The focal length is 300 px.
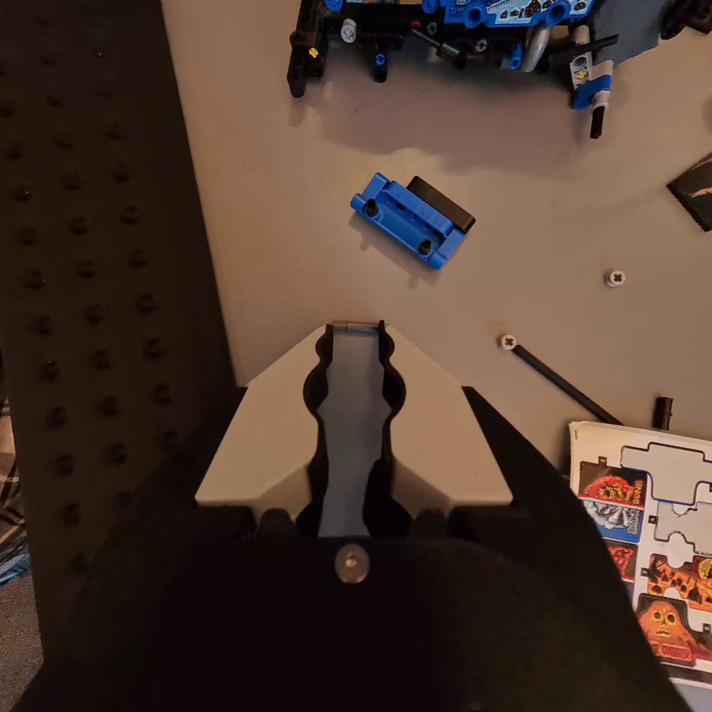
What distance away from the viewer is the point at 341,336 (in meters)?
0.156

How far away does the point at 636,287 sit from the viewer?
15.6cm

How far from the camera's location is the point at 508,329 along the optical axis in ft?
0.510

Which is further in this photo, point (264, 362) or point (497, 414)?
point (264, 362)

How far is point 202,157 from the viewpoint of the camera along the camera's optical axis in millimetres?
164

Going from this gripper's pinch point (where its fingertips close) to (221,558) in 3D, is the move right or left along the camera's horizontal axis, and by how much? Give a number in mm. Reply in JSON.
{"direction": "left", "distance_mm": 23}

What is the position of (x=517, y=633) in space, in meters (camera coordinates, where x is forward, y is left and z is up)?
(0.042, -0.023, -0.039)

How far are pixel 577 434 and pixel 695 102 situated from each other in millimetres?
193

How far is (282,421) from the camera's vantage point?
81mm

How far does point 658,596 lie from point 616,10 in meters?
0.263

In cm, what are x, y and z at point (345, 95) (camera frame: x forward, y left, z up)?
(16.6, 0.6, 14.4)

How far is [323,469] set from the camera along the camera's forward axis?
7.3 centimetres

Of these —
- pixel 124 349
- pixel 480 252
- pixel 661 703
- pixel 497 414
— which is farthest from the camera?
pixel 480 252

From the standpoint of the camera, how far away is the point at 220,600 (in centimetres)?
4.5

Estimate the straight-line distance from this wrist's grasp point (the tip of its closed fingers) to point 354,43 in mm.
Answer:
161

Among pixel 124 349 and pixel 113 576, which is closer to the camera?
pixel 113 576

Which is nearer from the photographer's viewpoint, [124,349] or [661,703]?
[661,703]

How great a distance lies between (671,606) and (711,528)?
4.1cm

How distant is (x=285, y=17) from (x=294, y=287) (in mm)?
155

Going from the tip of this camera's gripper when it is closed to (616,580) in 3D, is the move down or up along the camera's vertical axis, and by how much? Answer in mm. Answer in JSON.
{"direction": "down", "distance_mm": 53}

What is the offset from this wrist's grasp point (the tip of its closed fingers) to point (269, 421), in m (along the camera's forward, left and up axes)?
(-0.072, 0.024, -0.033)

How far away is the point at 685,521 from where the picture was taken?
0.461ft

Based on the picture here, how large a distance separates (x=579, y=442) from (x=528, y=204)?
125 mm

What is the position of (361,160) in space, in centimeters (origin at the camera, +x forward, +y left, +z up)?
(16.3, -0.3, 10.7)

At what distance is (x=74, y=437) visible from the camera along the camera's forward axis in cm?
13.4

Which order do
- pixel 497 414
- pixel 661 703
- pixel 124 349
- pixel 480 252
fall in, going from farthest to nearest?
pixel 480 252
pixel 124 349
pixel 497 414
pixel 661 703

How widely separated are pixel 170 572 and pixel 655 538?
19.8 centimetres
